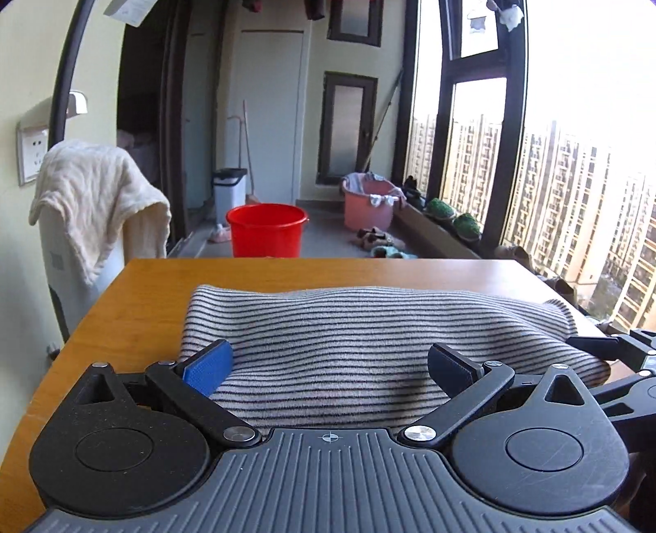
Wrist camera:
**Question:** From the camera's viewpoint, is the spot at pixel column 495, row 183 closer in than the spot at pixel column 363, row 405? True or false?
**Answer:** false

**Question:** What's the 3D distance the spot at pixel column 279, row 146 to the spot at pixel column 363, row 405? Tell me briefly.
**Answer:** ~240.9 centimetres

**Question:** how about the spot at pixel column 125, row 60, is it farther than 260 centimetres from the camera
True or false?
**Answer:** false

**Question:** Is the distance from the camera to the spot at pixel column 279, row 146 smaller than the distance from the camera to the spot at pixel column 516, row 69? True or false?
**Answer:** false

